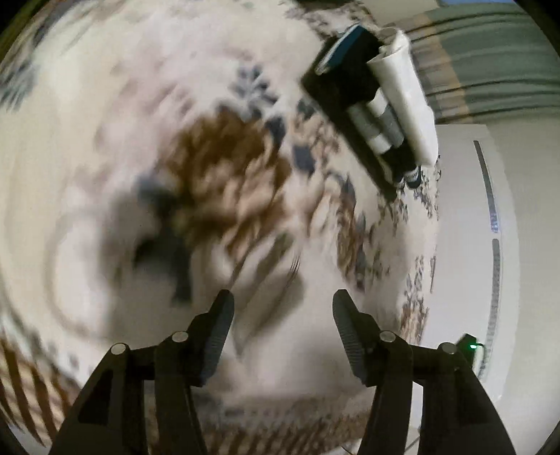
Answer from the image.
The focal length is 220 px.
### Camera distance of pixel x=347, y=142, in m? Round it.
Approx. 0.35 metres.

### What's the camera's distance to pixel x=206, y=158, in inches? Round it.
Approx. 7 inches.

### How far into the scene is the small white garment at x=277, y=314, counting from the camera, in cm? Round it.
Approx. 22 centimetres.

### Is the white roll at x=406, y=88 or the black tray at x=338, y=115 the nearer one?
The white roll.

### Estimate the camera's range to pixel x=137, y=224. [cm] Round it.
Approx. 14 centimetres.

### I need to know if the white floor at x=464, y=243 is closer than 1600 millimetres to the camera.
Yes.

